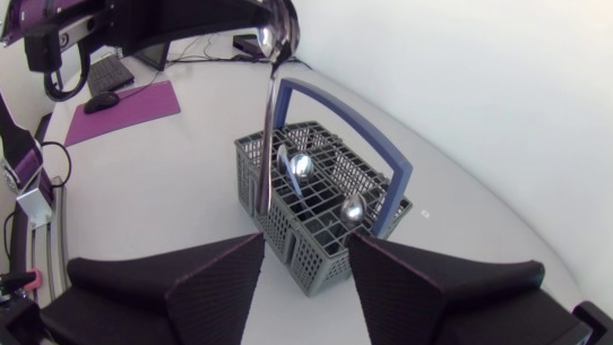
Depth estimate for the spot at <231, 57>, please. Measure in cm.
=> 98.0 cm
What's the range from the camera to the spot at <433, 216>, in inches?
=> 18.5 in
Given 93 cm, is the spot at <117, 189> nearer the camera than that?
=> Yes
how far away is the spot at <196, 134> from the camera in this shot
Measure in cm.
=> 54.6 cm
